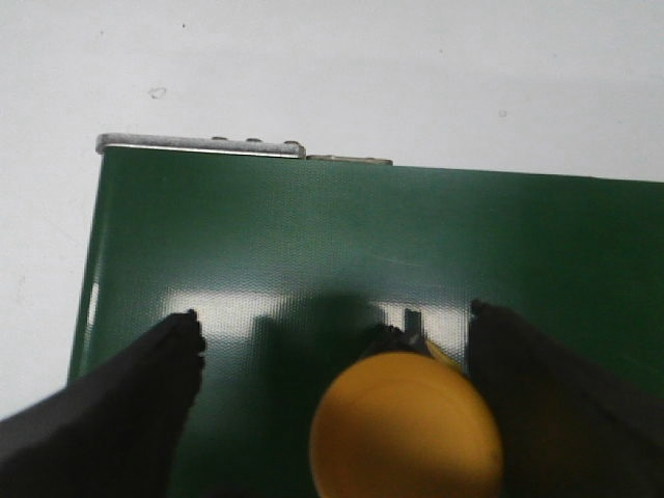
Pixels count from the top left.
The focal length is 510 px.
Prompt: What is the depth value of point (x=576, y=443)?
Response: I'd estimate 7.8cm.

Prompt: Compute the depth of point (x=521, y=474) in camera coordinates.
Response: 9.4cm, roughly.

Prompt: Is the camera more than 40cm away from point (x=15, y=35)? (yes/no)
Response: no

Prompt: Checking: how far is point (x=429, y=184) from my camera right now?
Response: About 18.8cm from the camera.

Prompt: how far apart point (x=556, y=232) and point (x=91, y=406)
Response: Close to 16.1cm.

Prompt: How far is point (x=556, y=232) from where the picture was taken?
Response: The depth is 18.4cm.

